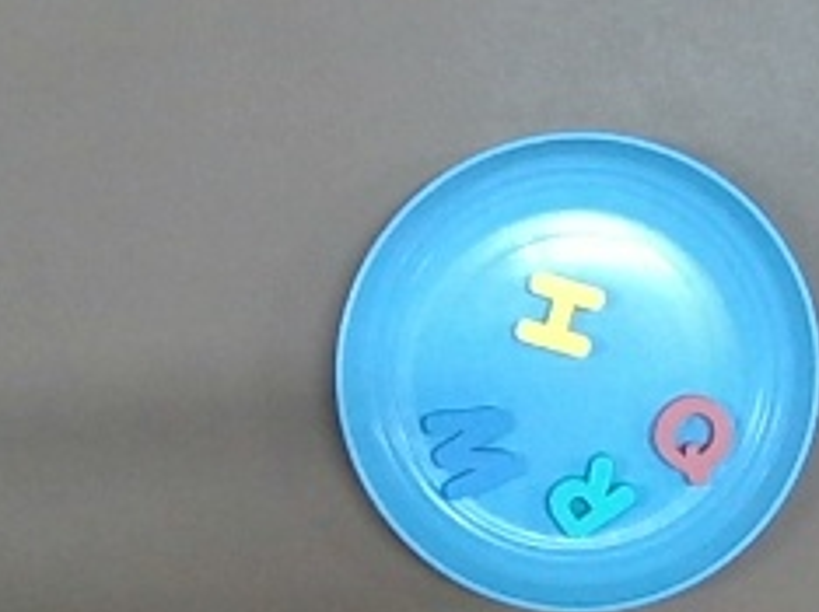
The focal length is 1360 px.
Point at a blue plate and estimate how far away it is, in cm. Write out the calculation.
Pixel: (582, 333)
Opposite edges: (579, 134), (579, 610)
Apparent size = 610 - 134 = 476 px
Real size ~ 19.5 cm
Depth = focal length * real size / apparent size = 1360 * 19.5 / 476 = 55.7 cm
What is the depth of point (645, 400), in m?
0.571
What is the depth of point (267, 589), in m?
0.589
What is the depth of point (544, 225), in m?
0.556
